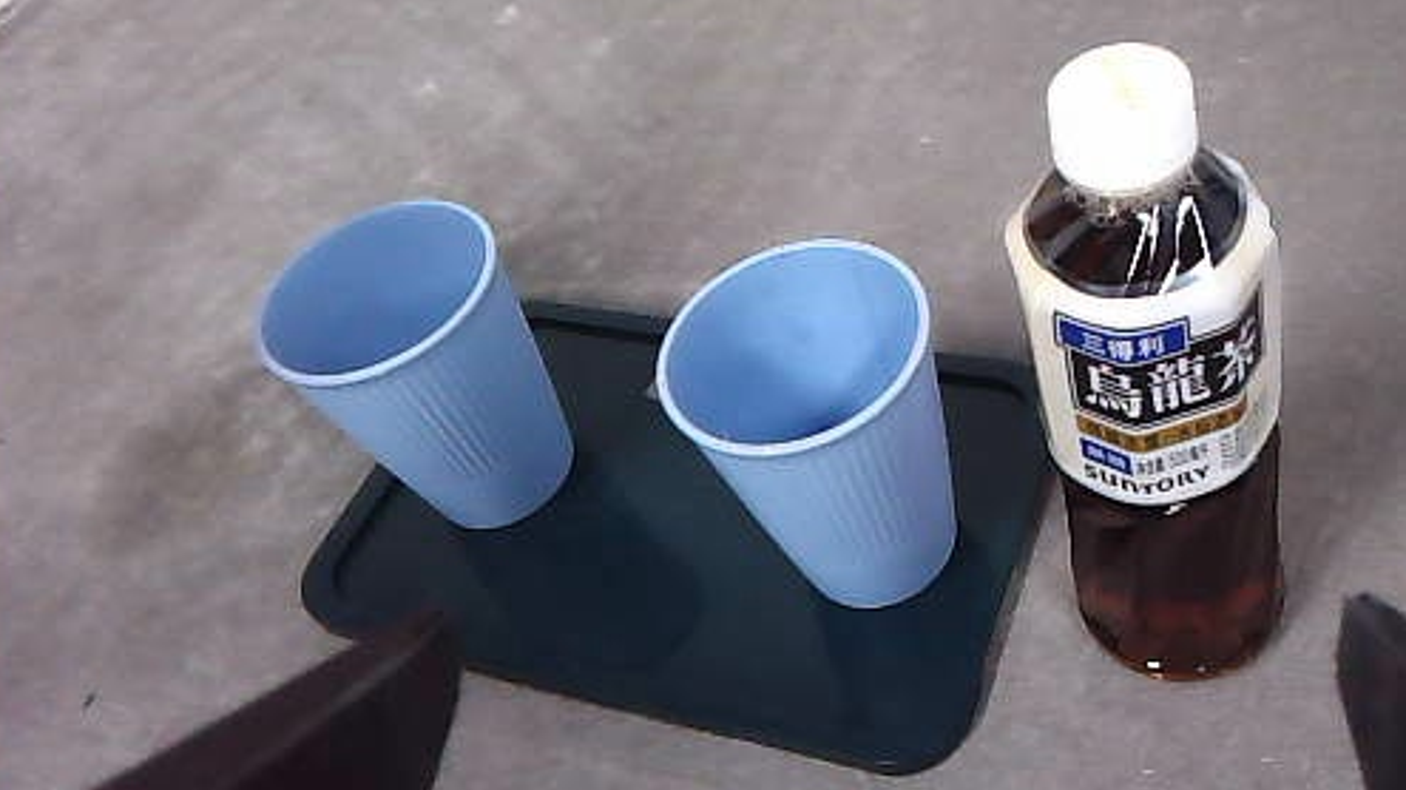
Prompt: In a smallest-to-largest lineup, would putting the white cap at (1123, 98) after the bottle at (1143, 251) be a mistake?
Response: yes

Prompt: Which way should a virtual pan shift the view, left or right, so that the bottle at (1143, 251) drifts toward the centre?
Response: right

